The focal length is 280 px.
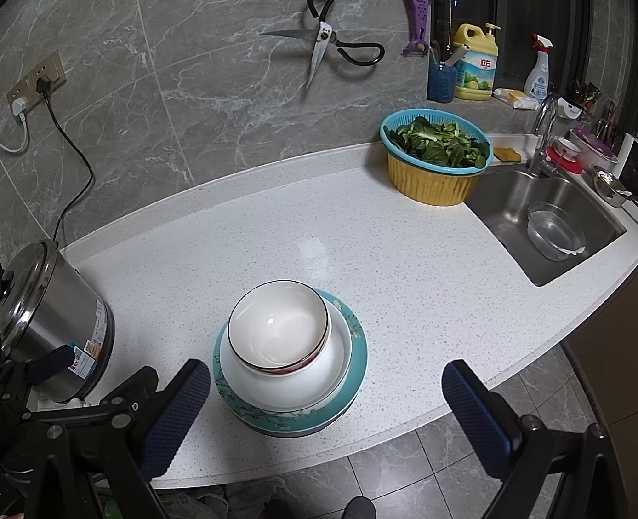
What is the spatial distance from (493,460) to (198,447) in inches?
13.91

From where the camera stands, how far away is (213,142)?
0.511 meters

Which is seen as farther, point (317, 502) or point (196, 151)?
point (317, 502)

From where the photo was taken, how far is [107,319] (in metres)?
0.371

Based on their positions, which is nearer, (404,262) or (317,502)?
(404,262)

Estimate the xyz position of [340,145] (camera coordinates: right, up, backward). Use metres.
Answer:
(0.048, 0.266, -0.612)

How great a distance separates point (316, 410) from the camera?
0.871 ft

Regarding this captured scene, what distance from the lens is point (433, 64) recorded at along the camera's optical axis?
1.676ft

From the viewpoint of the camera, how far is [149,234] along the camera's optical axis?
1.864 ft

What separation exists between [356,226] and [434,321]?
0.230m

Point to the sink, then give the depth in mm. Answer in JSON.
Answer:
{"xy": [549, 220], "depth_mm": 756}

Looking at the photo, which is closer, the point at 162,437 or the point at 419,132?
the point at 162,437

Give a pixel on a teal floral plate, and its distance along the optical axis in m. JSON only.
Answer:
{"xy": [356, 354], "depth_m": 0.302}

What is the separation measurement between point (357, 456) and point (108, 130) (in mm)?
1248

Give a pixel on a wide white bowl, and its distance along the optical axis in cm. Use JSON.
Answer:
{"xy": [333, 367], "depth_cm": 27.4}

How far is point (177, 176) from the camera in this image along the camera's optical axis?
53.1 centimetres

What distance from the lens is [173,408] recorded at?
75mm

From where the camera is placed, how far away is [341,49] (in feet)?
1.353

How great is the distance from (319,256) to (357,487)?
92.7 cm

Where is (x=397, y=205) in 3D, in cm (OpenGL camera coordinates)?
(16.1, 11.2, -55.2)

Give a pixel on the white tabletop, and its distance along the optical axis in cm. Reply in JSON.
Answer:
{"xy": [370, 239], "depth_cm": 49.2}
